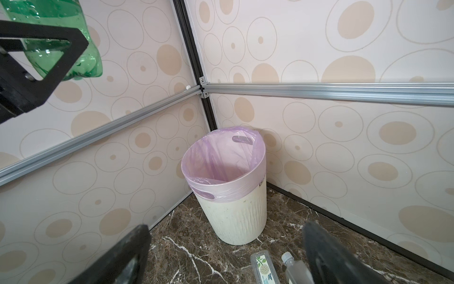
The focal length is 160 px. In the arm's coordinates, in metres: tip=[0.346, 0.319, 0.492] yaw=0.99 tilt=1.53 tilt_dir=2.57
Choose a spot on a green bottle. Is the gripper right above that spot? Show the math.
Green bottle: pixel (60, 13)
Spot straight below the gripper: below the picture
Gap right in the picture ~ -0.138 m
Gap up in the picture ~ 0.141 m
Picture right, in the arm's axes = (cos(yaw), sin(yaw)) = (cos(0.99), sin(0.99)) = (0.549, 0.836)
Picture up, in the arm's axes = (-sin(yaw), cos(yaw)) = (-0.836, 0.549)
Move = gap right * picture right + gap up * picture up = -0.138 * (0.549, 0.836) + 0.141 * (-0.836, 0.549) = (-0.194, -0.038) m
Goal = tip + move = (0.346, 0.319) + (-0.194, -0.038) = (0.152, 0.281) m
Distance to move = sqrt((-0.194)**2 + (-0.038)**2) = 0.198 m
Lined up (within 0.02 m)? 0.198 >= 0.02, so no
